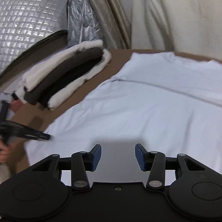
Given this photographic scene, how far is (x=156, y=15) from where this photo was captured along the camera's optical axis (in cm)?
56.6

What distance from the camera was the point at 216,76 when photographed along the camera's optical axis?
0.848 feet

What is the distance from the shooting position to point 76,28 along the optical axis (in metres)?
1.02

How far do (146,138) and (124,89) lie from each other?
18.5 cm

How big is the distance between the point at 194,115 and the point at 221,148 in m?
0.09

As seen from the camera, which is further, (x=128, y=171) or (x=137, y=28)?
(x=137, y=28)

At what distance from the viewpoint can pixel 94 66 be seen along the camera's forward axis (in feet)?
1.79

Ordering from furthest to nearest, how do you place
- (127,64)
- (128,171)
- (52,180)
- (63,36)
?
(63,36) > (127,64) > (128,171) > (52,180)

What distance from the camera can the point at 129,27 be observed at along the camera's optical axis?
1.11 meters

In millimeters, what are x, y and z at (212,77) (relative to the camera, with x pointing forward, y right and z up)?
(262, 273, 98)

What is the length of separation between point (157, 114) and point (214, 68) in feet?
0.85

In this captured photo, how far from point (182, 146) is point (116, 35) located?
1.23 m

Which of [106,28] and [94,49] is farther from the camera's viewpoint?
[106,28]

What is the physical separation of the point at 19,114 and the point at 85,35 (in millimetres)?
893

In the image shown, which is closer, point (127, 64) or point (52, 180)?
point (52, 180)

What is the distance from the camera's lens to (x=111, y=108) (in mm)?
323

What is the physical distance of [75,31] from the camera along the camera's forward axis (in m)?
1.03

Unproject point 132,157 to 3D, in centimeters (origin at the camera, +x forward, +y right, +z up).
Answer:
(20.6, 3.6, -7.8)

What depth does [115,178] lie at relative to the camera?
18.7cm

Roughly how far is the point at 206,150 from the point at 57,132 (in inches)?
13.90

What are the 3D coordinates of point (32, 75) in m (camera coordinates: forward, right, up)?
(0.392, -0.286, 0.131)

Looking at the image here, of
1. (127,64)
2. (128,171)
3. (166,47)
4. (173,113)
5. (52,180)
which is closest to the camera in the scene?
(52,180)

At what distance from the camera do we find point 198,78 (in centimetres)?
28.0
